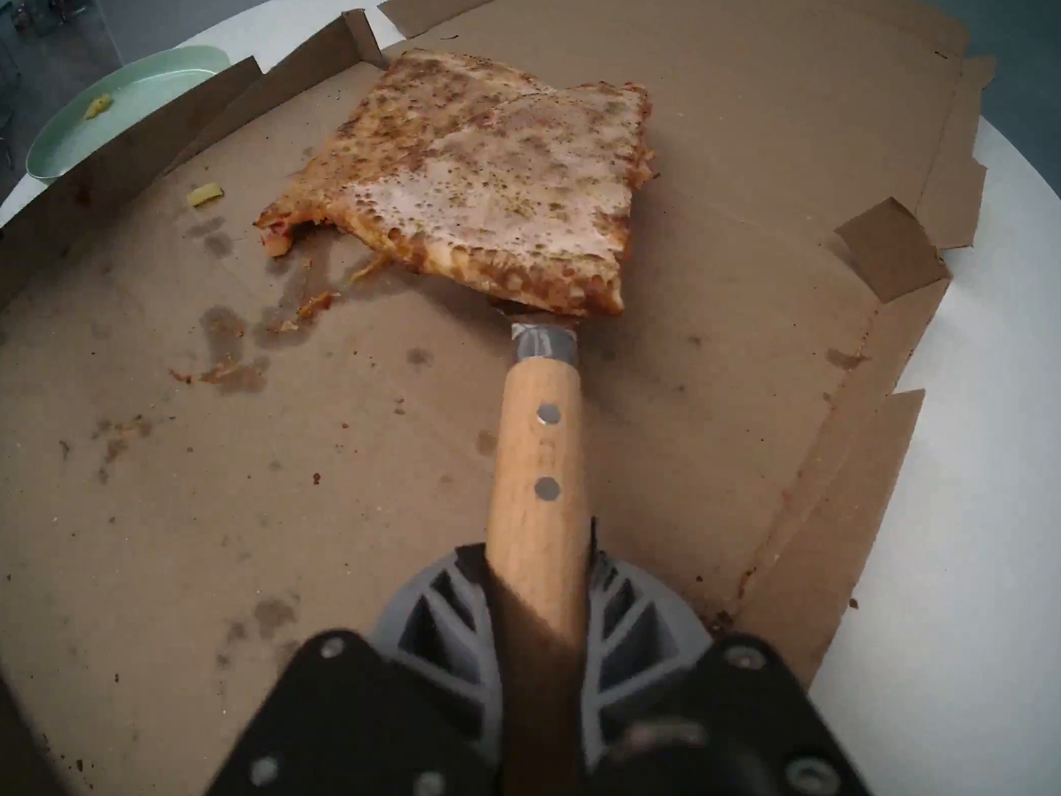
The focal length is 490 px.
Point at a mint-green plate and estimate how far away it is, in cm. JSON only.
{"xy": [129, 98], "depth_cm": 34.5}
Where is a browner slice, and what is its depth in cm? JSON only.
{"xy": [400, 116], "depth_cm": 28.7}
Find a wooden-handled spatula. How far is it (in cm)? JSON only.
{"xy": [540, 459], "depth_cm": 10.7}
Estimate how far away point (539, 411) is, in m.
0.114
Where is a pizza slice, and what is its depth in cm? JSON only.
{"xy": [511, 202], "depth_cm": 17.8}
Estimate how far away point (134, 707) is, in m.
0.146
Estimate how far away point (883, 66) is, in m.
0.371
